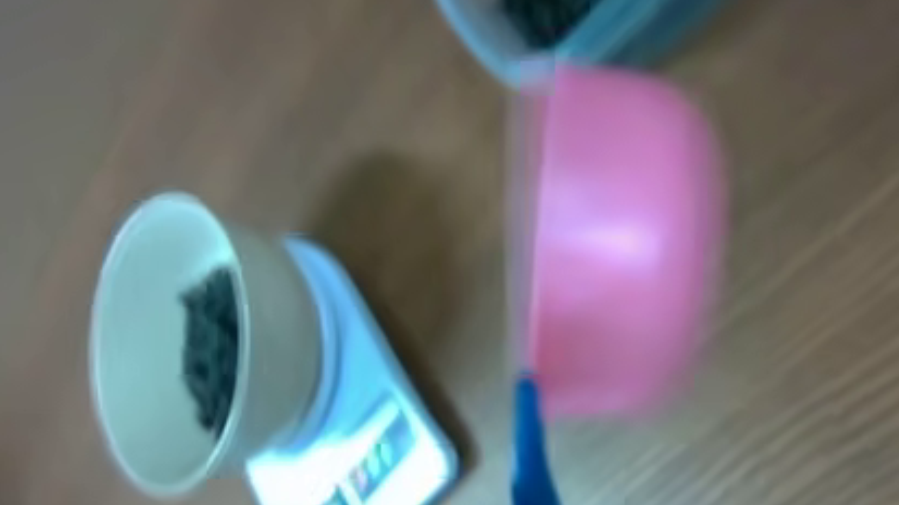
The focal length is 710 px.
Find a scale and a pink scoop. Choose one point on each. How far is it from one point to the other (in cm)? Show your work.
Scale: at (353, 477), depth ≈ 42.4 cm
Pink scoop: at (625, 196), depth ≈ 11.8 cm
Gap in the image plane ≈ 16.6 cm
Depth gap = 42.4 - 11.8 = 30.6 cm
Distance = sqrt(gap in the image plane^2 + depth gap^2) = sqrt(16.6^2 + 30.6^2) = 34.8 cm
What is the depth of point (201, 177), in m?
0.558
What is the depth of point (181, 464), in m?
0.422
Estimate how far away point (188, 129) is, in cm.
57.1
